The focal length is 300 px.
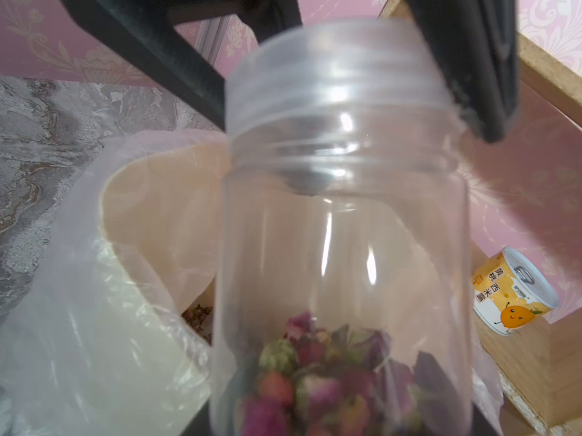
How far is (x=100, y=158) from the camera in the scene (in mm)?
167

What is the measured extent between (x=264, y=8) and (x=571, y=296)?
1.849 feet

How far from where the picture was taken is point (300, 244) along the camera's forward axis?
5.3 centimetres

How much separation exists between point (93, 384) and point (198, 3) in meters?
0.125

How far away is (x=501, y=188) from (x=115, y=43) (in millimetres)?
518

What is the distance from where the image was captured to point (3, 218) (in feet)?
1.275

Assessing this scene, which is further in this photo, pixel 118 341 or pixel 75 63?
pixel 75 63

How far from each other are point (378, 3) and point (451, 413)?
589 millimetres

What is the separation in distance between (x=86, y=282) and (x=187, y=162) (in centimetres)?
8.3

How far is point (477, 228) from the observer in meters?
0.465

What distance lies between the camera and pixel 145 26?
76 mm

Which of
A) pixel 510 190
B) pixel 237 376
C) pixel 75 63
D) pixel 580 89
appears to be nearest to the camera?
pixel 237 376

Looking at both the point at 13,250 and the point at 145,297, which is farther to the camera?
the point at 13,250

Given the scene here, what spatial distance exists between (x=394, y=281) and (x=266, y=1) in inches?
3.78

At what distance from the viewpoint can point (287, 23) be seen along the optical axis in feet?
0.332

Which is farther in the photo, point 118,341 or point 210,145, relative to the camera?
point 210,145

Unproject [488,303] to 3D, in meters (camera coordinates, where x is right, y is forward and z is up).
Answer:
(0.220, 0.304, -0.089)

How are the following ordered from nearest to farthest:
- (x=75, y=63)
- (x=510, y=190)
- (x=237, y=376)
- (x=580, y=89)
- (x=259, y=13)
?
(x=237, y=376)
(x=259, y=13)
(x=580, y=89)
(x=510, y=190)
(x=75, y=63)

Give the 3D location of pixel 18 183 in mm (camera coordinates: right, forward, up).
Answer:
(-334, 422, 42)

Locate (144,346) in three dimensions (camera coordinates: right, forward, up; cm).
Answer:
(-4.8, 11.0, -4.0)

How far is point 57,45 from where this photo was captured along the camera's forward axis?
1.942ft

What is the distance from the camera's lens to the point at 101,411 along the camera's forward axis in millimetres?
119

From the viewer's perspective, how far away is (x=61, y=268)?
0.430ft
